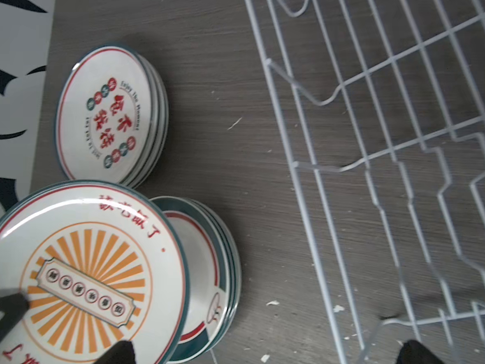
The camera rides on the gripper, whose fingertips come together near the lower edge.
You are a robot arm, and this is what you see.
Ignoring sideways offset, the dish rack @ (465, 72) is ahead of the fingertips along the gripper's pointing direction by 0.218 m.
The depth of the white plate @ (84, 247) is 0.254 m.
Aligning the TCP with the white plate @ (84, 247) requires a shift to the left.
The lateral move that lines the hand up with the dish rack @ (465, 72) is 0.180 m right.
